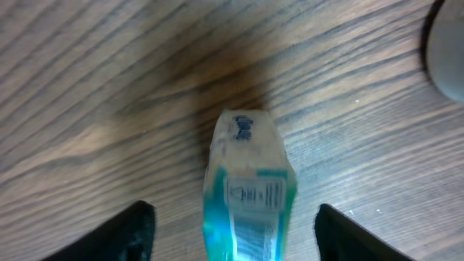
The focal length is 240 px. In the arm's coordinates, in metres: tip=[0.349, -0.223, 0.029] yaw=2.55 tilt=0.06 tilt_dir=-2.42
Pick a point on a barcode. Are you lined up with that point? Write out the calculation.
Barcode: pixel (255, 231)
Where the gripper would land: (230, 214)
Error right in the picture ≈ 0.008 m
Error up in the picture ≈ 0.008 m (as if seen from straight overhead; perspective puts the point's pixel below the landing spot)
Picture right, in the arm's axes = (cos(yaw), sin(yaw)) = (cos(2.55), sin(2.55)) = (-0.830, 0.558)
Picture up, in the arm's axes = (-sin(yaw), cos(yaw)) = (-0.558, -0.830)
Move = error right × picture right + error up × picture up = 0.008 × (-0.830, 0.558) + 0.008 × (-0.558, -0.830) = (-0.011, -0.002) m
Goal = tip + move = (0.349, -0.223) + (-0.011, -0.002) = (0.338, -0.225) m
Length of the move = √((-0.011)² + (-0.002)²) = 0.011 m
Lined up (within 0.02 m)? 0.011 < 0.02, so yes
